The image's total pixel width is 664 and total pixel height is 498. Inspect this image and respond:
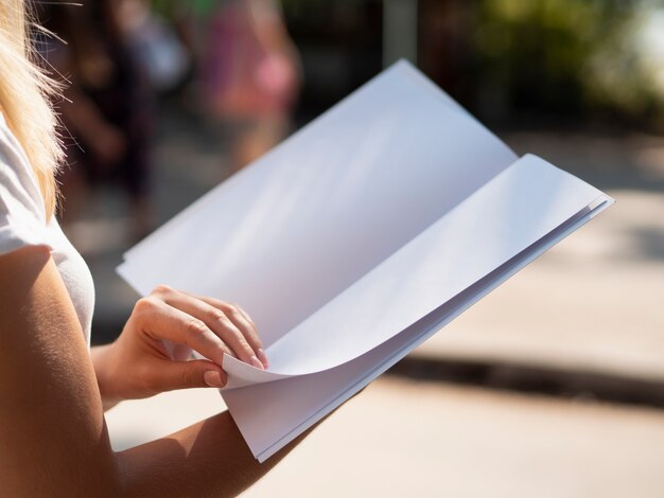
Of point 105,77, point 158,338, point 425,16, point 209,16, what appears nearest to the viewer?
point 158,338

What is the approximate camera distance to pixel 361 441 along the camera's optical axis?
3.92 metres

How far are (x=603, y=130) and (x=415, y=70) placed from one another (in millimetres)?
11120

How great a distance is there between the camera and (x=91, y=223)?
7777mm

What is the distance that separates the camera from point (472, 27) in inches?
533

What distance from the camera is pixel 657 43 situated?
1358 cm

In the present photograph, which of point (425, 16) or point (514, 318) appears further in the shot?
point (425, 16)

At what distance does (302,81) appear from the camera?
14.4 m

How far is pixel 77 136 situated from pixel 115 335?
1.50 m

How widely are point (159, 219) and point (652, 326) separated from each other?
4.01 meters

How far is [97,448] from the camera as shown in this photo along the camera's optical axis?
1.01 meters

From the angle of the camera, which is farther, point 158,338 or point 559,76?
point 559,76

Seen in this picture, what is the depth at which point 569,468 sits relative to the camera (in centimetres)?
366

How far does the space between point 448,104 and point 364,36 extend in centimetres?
1293

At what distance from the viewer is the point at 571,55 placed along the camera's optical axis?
13117mm

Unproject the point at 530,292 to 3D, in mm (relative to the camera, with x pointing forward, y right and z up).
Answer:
(5691, 1064, -235)

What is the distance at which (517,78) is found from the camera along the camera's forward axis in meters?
13.4

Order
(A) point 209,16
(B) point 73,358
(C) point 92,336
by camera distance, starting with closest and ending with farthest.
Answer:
1. (B) point 73,358
2. (C) point 92,336
3. (A) point 209,16

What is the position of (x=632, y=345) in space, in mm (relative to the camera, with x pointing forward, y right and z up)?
(4723, 1335, -431)

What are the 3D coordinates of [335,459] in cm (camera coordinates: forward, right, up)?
(376, 1, -74)

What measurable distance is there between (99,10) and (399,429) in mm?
4160

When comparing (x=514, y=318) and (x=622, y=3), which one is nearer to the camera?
(x=514, y=318)

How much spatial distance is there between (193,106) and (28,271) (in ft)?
46.0
